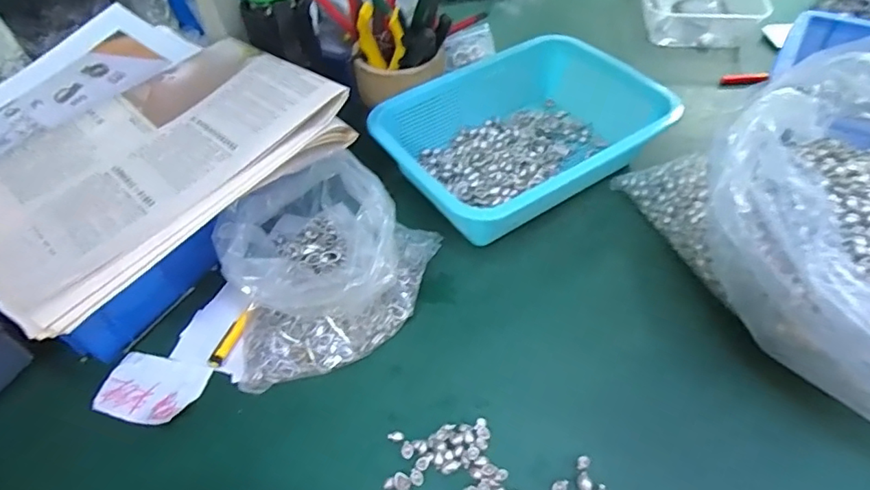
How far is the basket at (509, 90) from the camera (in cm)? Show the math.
Edges: (413, 185), (626, 64)
Real span ≈ 25.1 cm
Span in pixels = √((626 - 413)² + (185 - 64)²) = 245 px
Focal length ≈ 520 px
Distance = focal length · real span / span in pixels = 520 · 25.1 / 245 = 53.3 cm
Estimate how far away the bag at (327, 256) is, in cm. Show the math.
Edges: (243, 337), (441, 237)
Real span ≈ 18.3 cm
Span in pixels = √((441 - 243)² + (337 - 237)²) = 222 px
Distance = focal length · real span / span in pixels = 520 · 18.3 / 222 = 42.9 cm
